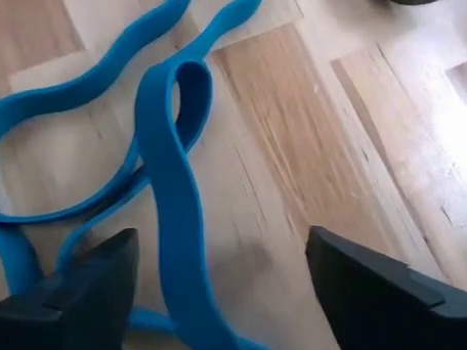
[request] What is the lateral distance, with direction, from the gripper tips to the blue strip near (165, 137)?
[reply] left 1.9 centimetres
